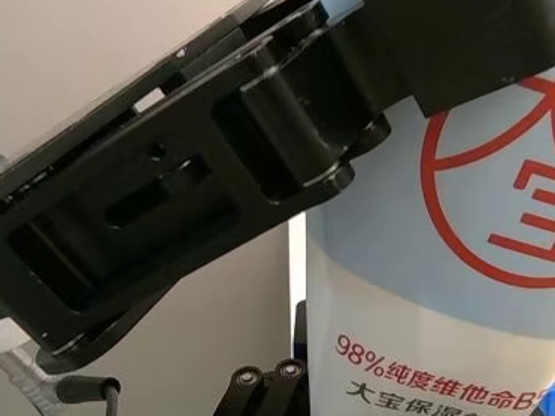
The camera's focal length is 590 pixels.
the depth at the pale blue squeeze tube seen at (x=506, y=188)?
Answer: 0.076 metres
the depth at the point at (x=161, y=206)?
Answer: 0.077 metres
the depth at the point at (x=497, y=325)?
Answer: 0.097 metres
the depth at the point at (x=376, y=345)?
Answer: 0.106 metres
